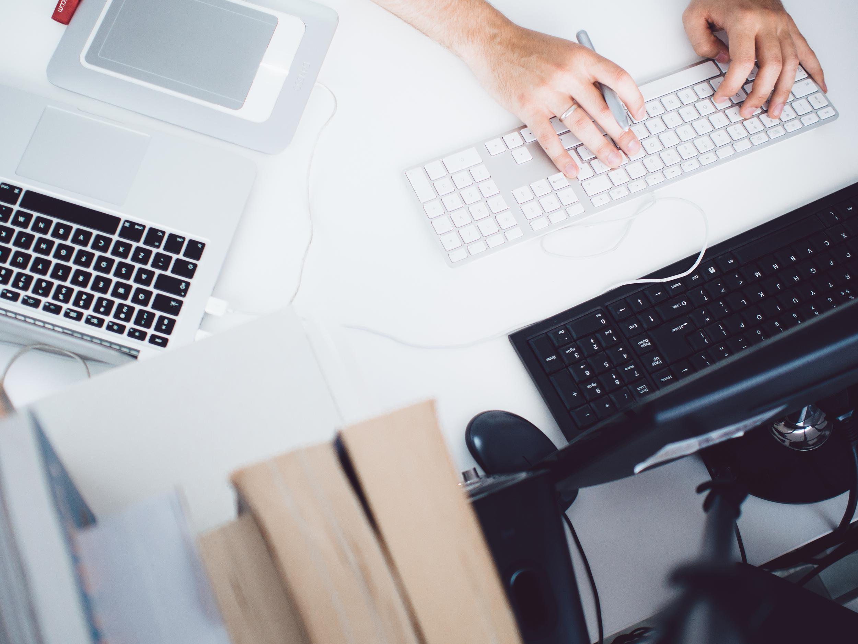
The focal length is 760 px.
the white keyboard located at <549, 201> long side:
16 inches
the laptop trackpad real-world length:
4 inches
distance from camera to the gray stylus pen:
31 inches
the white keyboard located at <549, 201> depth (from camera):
29 inches
